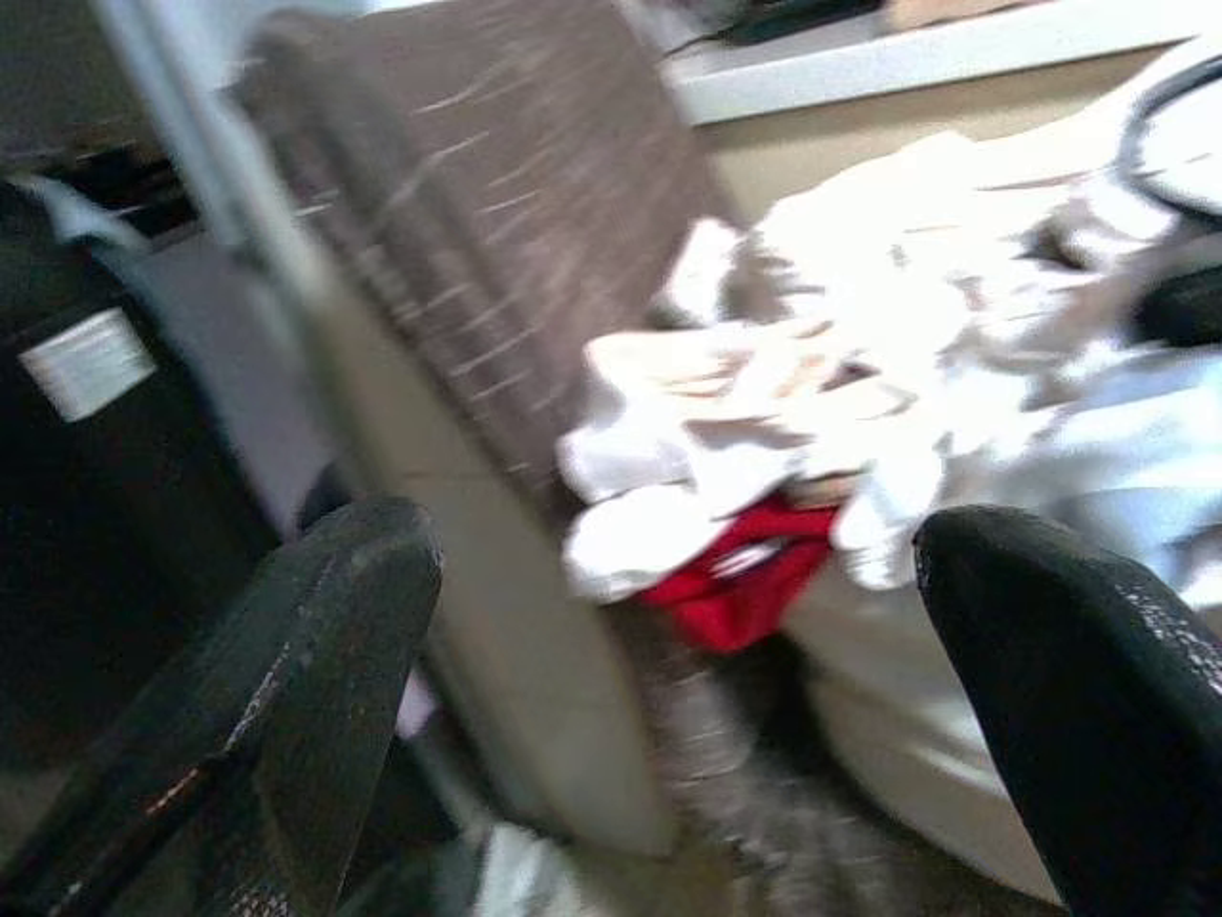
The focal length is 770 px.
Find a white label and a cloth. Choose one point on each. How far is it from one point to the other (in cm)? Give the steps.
White label: pixel (96, 362), depth ≈ 49.5 cm
Cloth: pixel (728, 610), depth ≈ 37.9 cm
Offset in the image plane ≈ 41.4 cm
Depth offset = 49.5 − 37.9 = 11.6 cm
Straight-line distance = √(offset in the image plane² + depth offset²) = √(41.4² + 11.6²) = 43.0 cm
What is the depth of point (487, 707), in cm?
86.0
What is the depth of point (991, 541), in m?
0.086
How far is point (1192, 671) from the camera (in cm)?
6.1
